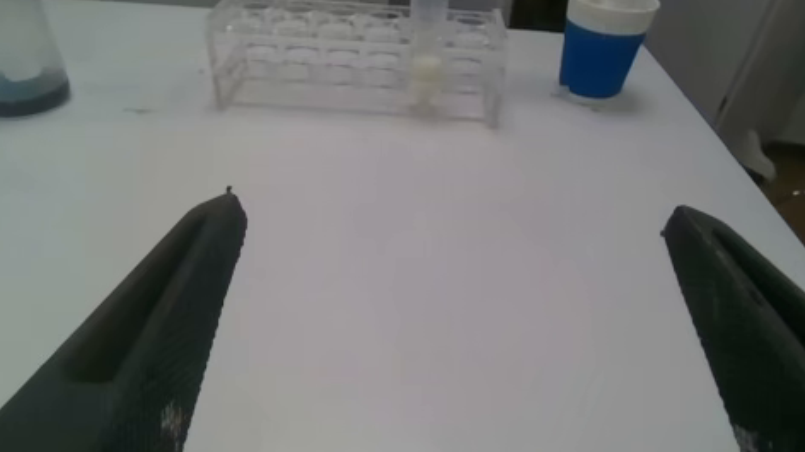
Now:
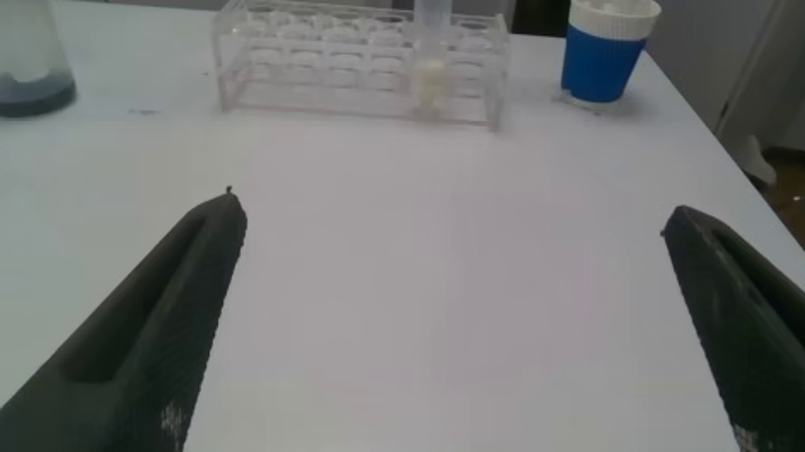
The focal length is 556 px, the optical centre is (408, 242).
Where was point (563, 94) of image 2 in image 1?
[561, 90]
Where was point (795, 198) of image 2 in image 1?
[794, 193]
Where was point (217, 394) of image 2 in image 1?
[213, 396]
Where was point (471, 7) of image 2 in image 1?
[468, 2]
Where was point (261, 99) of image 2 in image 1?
[257, 97]
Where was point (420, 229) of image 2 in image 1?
[417, 227]
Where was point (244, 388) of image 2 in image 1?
[241, 389]
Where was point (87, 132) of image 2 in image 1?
[82, 131]
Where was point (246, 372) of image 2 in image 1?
[242, 373]
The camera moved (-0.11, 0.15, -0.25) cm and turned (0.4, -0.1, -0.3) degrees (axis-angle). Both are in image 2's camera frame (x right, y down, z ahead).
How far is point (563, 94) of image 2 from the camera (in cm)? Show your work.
In image 1: (561, 90)
Lens distortion: small
Without the rotation = (561, 90) rotated by (-0.4, 0.1, 0.3) degrees = (563, 95)
Parallax in y = 95 − 94 = 1 px, too small to triangulate
Depth by eye ≈ 52.6 cm
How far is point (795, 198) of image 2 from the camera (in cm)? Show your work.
In image 1: (794, 193)
Lens distortion: small
Without the rotation = (794, 193) rotated by (-0.4, 0.1, 0.3) degrees = (795, 199)
Parallax in y = 199 − 198 = 1 px, too small to triangulate
Depth by eye ≈ 165.7 cm
